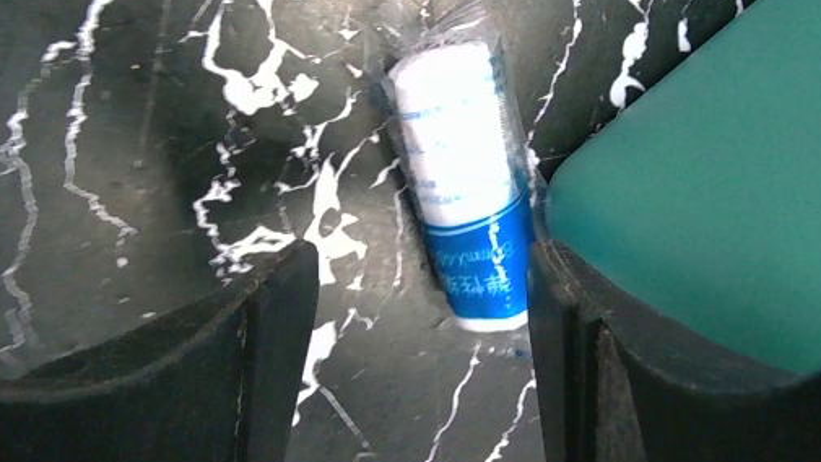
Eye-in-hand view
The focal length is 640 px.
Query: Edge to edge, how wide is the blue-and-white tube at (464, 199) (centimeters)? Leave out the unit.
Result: 3.5
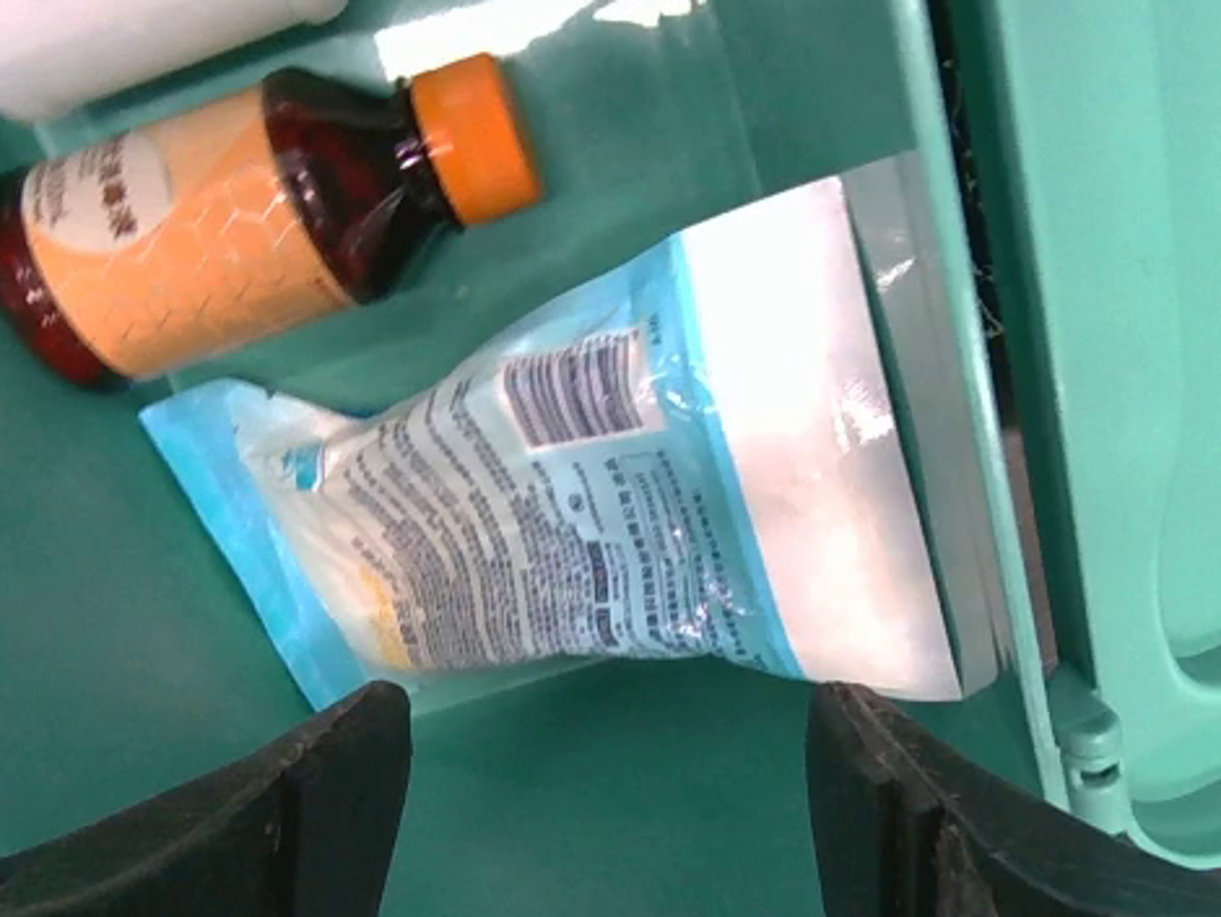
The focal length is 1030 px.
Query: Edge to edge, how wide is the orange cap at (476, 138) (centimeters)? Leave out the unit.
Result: 1.8
